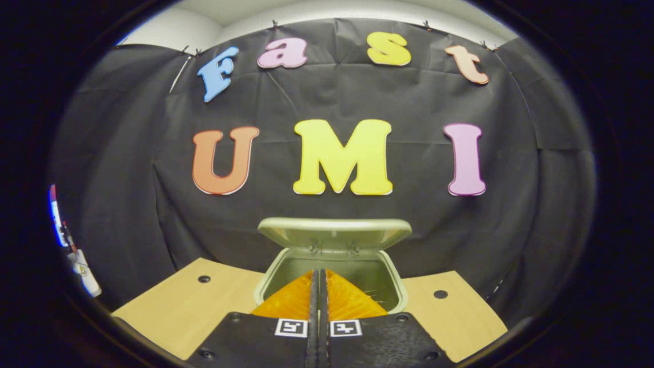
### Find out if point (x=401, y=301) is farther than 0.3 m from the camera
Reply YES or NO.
NO

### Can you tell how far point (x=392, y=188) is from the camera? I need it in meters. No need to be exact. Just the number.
0.59

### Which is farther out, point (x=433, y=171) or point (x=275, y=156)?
point (x=275, y=156)

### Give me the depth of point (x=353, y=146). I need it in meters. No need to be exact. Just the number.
0.62

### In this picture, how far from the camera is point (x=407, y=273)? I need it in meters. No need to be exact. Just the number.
0.59

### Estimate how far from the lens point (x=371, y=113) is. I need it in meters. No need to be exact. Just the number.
0.60

